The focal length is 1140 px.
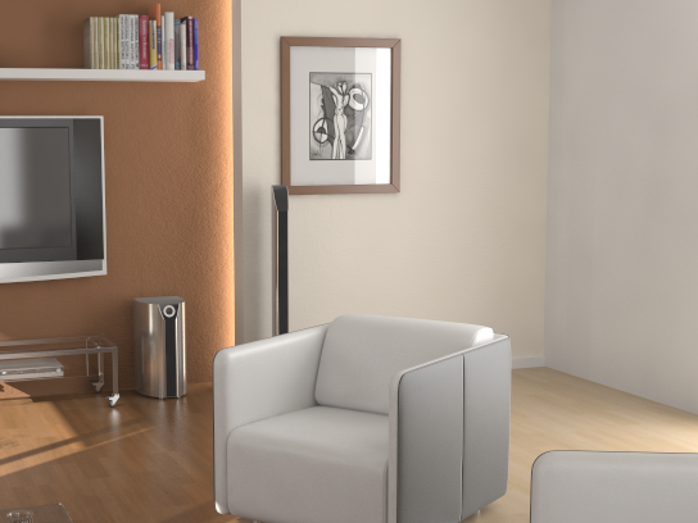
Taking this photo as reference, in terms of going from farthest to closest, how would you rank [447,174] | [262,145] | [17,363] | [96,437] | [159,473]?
1. [447,174]
2. [262,145]
3. [17,363]
4. [96,437]
5. [159,473]

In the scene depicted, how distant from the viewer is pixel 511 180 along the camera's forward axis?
23.1 feet

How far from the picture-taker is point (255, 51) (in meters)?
6.32

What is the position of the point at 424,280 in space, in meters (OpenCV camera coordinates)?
(0.44, 0.11, 6.87)

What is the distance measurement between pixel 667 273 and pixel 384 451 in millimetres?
2915

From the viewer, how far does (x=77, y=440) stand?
5.30 meters

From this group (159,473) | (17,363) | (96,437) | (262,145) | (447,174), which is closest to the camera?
(159,473)

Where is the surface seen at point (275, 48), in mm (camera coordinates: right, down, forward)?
(-414, -1191, 6360)

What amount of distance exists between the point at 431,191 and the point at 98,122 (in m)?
2.01

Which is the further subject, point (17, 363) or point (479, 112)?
point (479, 112)

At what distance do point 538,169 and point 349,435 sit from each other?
3552mm

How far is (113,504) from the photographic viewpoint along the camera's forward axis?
4348 mm

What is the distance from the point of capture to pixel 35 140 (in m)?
6.02

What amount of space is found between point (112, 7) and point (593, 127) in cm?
281

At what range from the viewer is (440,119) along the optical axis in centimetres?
682

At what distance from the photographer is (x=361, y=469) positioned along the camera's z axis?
12.2 ft

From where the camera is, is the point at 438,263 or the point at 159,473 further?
the point at 438,263

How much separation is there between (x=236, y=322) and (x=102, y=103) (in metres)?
1.46

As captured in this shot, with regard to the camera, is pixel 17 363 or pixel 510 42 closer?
pixel 17 363

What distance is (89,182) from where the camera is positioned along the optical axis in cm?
616

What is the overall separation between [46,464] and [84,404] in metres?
1.17

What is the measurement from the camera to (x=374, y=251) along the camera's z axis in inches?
265

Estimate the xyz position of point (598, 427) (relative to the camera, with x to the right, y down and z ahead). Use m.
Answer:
(1.21, 0.81, 5.70)
